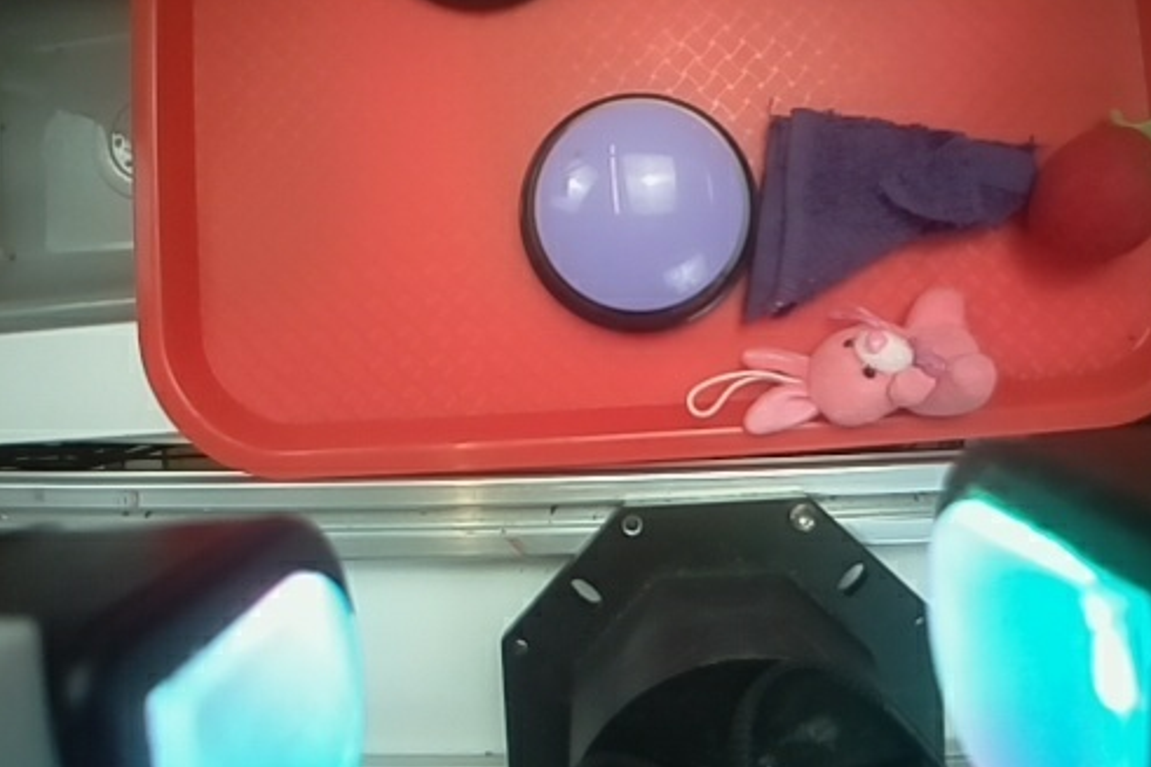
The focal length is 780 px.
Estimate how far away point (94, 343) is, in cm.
28.9
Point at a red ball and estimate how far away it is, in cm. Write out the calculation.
Position in the image: (1100, 202)
Opposite edges: (1069, 141), (1124, 252)
Span in pixels = √((1124 - 1069)² + (252 - 141)²) = 124 px
Real span ≈ 4.5 cm
Distance from the camera = focal length · real span / span in pixels = 780 · 4.5 / 124 = 28.3 cm
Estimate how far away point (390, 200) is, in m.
0.29
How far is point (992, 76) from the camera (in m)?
0.30
